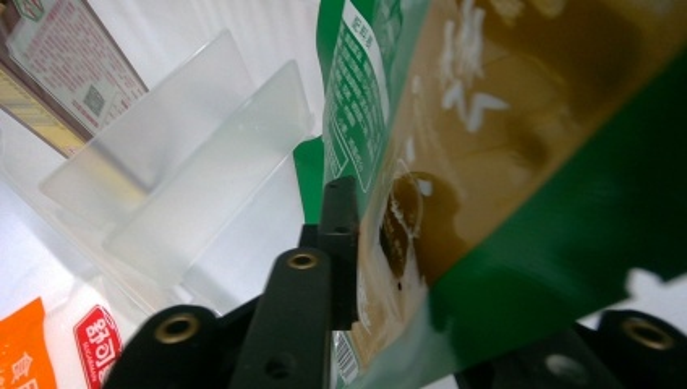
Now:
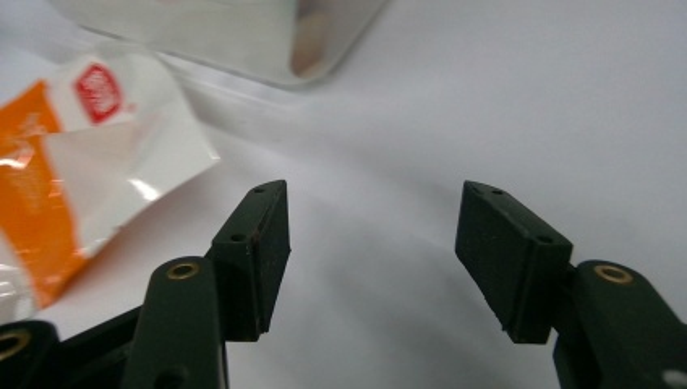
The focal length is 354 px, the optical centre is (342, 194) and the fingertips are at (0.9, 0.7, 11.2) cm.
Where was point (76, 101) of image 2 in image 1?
[79, 357]
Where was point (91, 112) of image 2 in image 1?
[95, 383]
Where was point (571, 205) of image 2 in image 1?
out of view
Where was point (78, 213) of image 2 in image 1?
out of view
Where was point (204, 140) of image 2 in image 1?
out of view
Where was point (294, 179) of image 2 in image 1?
out of view
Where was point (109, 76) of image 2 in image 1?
[110, 329]
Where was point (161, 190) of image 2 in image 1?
out of view
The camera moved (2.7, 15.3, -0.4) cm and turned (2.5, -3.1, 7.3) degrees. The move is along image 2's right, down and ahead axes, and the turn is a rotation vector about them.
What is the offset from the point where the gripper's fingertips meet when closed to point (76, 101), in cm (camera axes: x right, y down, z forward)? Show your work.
In image 1: (79, 357)
Lens distortion: small
Without the rotation = (79, 357) rotated by (-2.5, 3.1, -7.3) degrees = (125, 401)
Shift in y = 401 - 101 = 300 px
Pixels from centre = 401 - 194 = 207 px
Depth = (focal length * move down - pixels from centre * move ahead) / shift = (354 * 15.3 - 207 * (-0.4)) / 300 = (5416.2 - (-82.8)) / 300 = 5499 / 300 = 18.3 cm
Right of the camera: about -13.9 cm
Down from the camera: about -4.9 cm
From the fingertips = (right, down, depth) - fingertips = (-13.9, -4.9, 18.3) - (0.9, 0.7, 11.2) = (-14.8, -5.6, 7.1) cm
Between the fingers? no
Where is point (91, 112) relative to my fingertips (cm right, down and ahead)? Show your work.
In image 1: (95, 383)
Lens distortion: small
Without the rotation = (95, 383) rotated by (-2.5, 3.1, -7.3) degrees = (143, 425)
Shift in y = 425 - 112 = 313 px
Pixels from centre = 425 - 194 = 231 px
Depth = (focal length * move down - pixels from centre * move ahead) / shift = (354 * 15.3 - 231 * (-0.4)) / 313 = (5416.2 - (-92.4)) / 313 = 5508.6 / 313 = 17.6 cm
Right of the camera: about -12.7 cm
Down from the camera: about -4.1 cm
From the fingertips = (right, down, depth) - fingertips = (-12.7, -4.1, 17.6) - (0.9, 0.7, 11.2) = (-13.6, -4.8, 6.4) cm
Between the fingers? no
